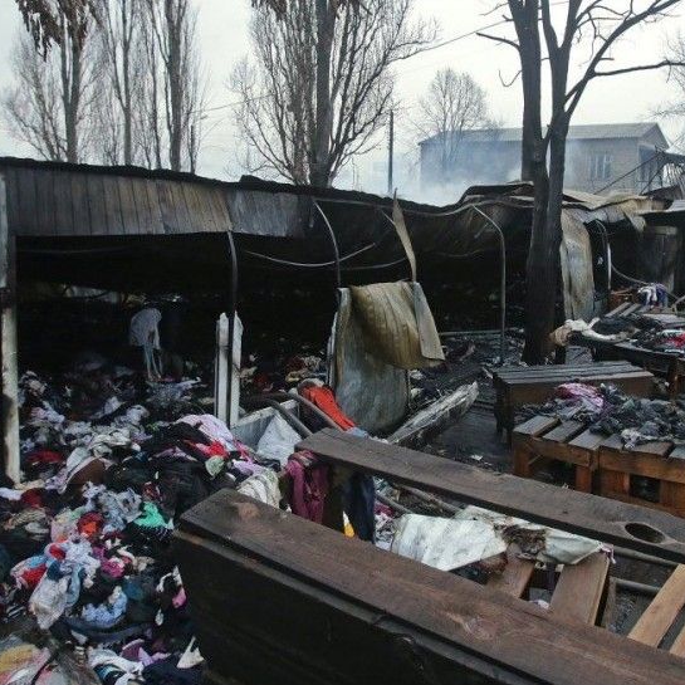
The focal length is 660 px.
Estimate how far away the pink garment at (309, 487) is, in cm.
224.0
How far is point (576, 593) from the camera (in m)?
1.805
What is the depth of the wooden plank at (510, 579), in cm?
218.9
